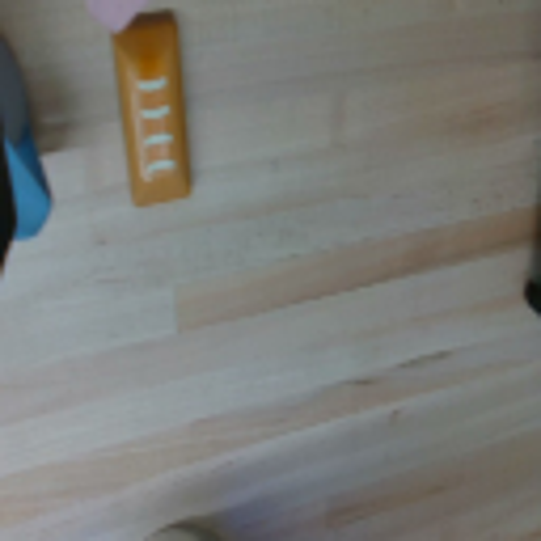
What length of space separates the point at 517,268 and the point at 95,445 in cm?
44.8

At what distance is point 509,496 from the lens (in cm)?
65.6

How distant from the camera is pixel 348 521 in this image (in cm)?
59.3

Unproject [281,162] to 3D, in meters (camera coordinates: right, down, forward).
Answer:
(0.009, -0.070, 0.456)

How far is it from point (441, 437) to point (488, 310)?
0.397 ft

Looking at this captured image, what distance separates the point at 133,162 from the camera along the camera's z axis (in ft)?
1.308

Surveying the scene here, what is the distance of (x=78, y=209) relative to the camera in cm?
42.1

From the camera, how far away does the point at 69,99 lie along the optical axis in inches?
15.64

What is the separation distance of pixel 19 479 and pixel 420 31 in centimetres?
46.2

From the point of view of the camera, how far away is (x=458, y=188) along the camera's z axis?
0.512 m

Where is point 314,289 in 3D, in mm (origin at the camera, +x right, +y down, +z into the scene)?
(42, 15, 499)

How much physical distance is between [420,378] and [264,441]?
0.177 metres

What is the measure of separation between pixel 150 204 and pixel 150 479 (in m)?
0.214

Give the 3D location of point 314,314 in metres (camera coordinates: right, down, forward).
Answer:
(0.043, 0.033, 0.507)

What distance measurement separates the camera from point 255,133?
0.442 meters

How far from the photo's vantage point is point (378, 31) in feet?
1.468

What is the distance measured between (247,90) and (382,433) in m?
0.316

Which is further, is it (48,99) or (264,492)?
(264,492)

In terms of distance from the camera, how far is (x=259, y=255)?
1.556 feet

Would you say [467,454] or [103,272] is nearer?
[103,272]
